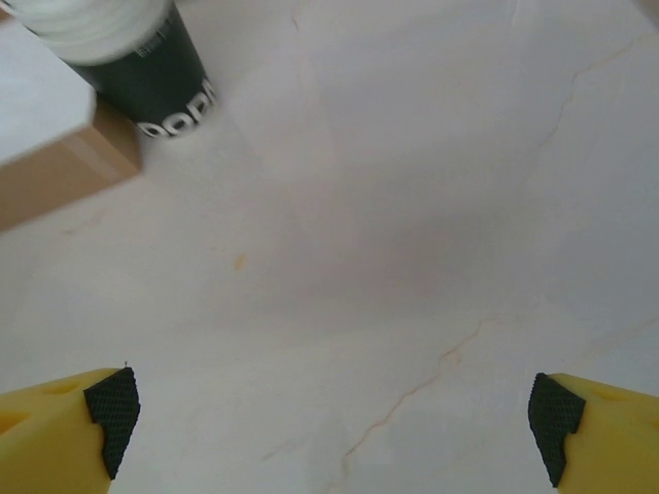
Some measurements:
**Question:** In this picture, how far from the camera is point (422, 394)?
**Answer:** 211 millimeters

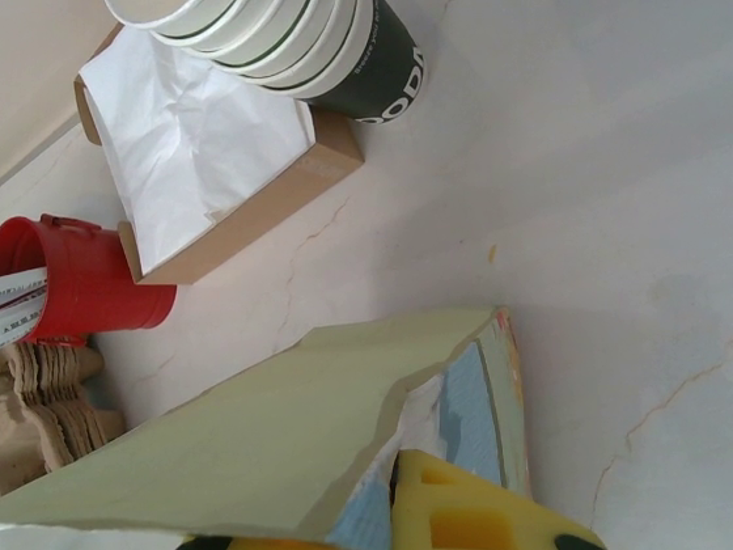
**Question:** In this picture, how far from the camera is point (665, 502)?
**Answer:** 272 millimeters

